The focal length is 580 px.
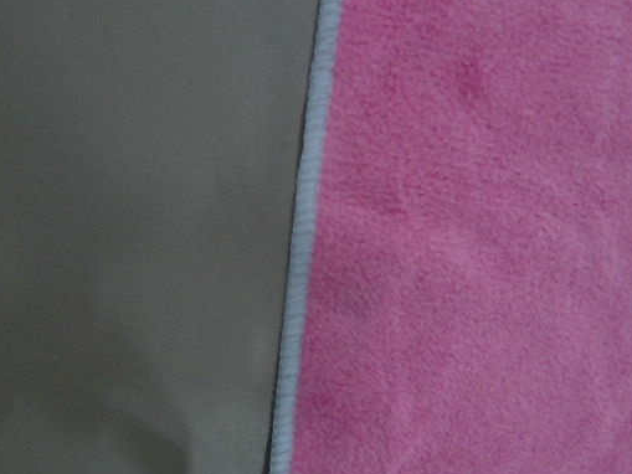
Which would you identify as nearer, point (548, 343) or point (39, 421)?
point (39, 421)

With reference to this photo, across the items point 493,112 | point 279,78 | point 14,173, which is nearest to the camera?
point 14,173

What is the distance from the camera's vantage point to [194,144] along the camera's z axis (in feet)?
0.520

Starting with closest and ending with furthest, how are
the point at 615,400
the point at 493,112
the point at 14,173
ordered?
the point at 14,173, the point at 493,112, the point at 615,400

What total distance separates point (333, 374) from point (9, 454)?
0.299 feet

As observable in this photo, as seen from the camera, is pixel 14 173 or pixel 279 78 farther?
pixel 279 78

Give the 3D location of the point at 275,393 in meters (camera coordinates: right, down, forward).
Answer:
(-0.012, 0.047, 0.174)

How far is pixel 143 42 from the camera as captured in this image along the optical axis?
0.152 m

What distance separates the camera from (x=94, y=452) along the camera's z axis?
0.158 metres

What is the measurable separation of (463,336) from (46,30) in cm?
15.1

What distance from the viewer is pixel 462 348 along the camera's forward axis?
0.621 feet

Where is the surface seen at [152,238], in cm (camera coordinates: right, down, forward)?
(-4.5, 0.1, 15.7)

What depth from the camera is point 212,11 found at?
15.7cm

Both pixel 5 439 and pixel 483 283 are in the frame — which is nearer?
pixel 5 439

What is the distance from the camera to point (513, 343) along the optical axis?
0.642ft

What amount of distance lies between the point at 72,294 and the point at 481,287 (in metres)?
0.124

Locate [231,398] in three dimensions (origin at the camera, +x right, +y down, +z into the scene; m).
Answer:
(-0.025, 0.047, 0.169)

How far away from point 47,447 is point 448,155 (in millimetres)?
143

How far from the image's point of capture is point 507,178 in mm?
189

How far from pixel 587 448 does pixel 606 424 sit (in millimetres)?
11

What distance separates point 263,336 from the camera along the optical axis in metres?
0.171

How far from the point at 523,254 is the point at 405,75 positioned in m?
0.071

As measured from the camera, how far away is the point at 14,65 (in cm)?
14.2
